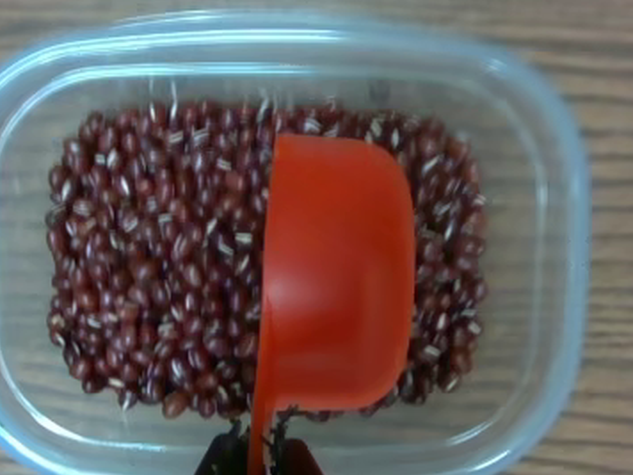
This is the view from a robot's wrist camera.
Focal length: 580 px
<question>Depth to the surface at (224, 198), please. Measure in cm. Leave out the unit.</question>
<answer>17</answer>
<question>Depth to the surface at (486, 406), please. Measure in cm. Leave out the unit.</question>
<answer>22</answer>
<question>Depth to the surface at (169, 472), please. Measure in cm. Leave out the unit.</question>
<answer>21</answer>
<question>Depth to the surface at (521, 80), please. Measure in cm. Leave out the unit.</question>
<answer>21</answer>
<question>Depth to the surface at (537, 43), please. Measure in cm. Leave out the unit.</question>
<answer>22</answer>
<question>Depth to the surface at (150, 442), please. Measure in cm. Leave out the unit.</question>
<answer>21</answer>
